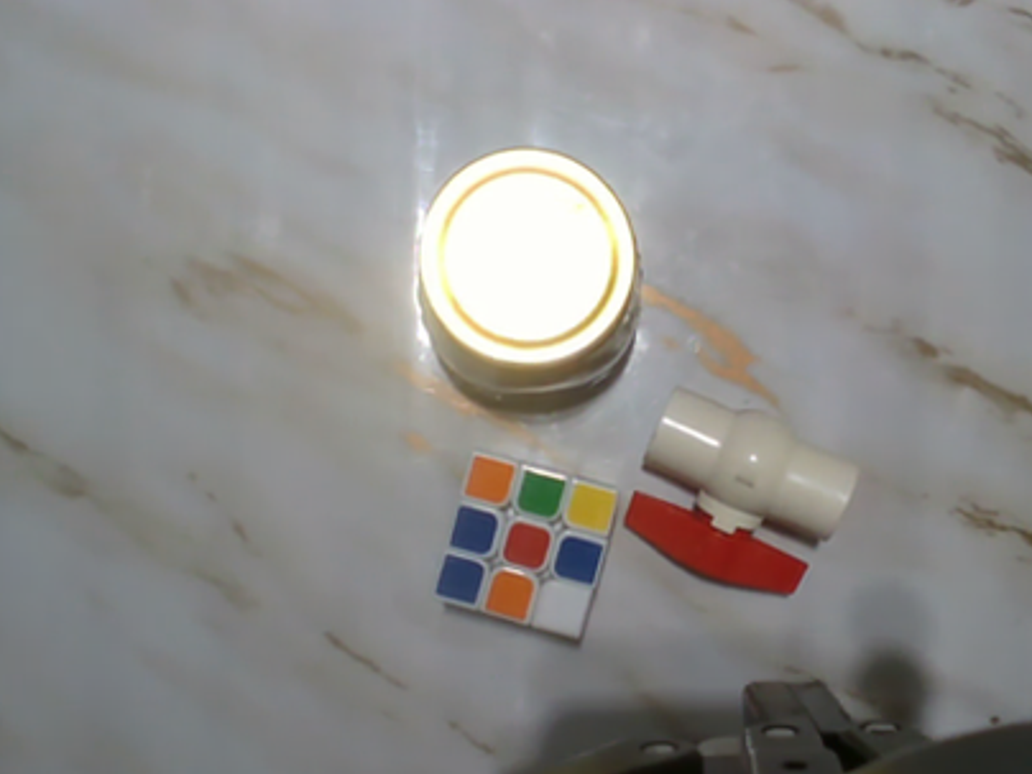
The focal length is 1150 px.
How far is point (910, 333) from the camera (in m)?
0.47
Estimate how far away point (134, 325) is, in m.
0.46
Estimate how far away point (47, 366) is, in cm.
45.4
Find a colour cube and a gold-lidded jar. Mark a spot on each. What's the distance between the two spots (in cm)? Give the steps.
Colour cube: pixel (532, 527), depth ≈ 40.4 cm
Gold-lidded jar: pixel (532, 269), depth ≈ 37.4 cm
Gap across the image ≈ 8.6 cm
Depth gap = 40.4 − 37.4 = 3.0 cm
Total distance = √(gap across the image² + depth gap²) = √(8.6² + 3.0²) = 9.1 cm
